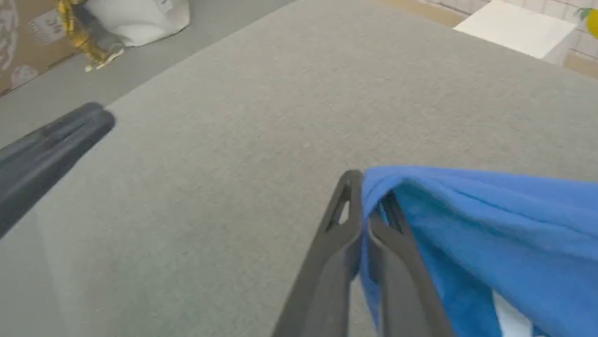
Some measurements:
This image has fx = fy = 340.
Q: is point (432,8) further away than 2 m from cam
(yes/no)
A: no
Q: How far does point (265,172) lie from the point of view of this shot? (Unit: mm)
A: 322 mm
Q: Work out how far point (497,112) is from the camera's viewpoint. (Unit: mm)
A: 292 mm
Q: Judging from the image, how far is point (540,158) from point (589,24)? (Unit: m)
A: 0.654 m
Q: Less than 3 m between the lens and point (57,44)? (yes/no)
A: yes
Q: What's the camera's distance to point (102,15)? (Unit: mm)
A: 1363 mm
